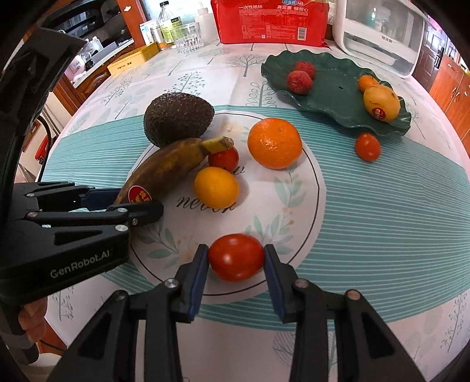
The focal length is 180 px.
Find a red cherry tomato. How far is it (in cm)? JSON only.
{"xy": [235, 255], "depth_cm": 10.7}
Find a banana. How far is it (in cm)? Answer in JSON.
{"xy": [169, 164], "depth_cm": 13.2}
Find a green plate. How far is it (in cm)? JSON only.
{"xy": [335, 94], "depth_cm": 19.1}
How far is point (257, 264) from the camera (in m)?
0.110
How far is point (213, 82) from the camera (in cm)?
24.0
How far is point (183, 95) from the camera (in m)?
0.145
